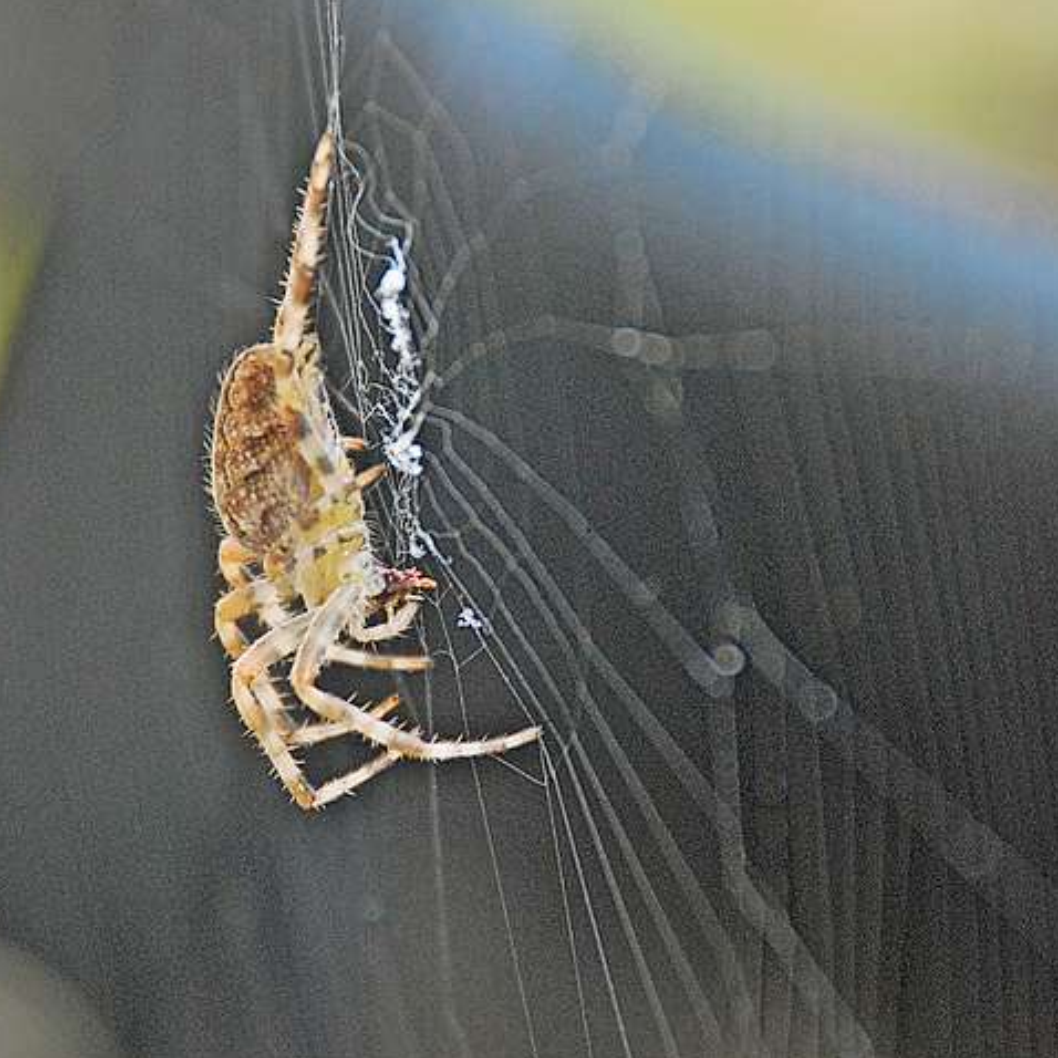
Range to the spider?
Somewhere near 3.6 in.

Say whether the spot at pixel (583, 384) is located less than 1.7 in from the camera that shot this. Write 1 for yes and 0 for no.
0

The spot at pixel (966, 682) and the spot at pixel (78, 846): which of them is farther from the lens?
My answer is the spot at pixel (78, 846).

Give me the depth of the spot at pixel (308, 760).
Estimated at 4.0 in.

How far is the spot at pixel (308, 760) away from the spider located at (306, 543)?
It comes to 0.6 in.

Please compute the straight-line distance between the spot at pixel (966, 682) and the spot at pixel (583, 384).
I get 0.7 in.

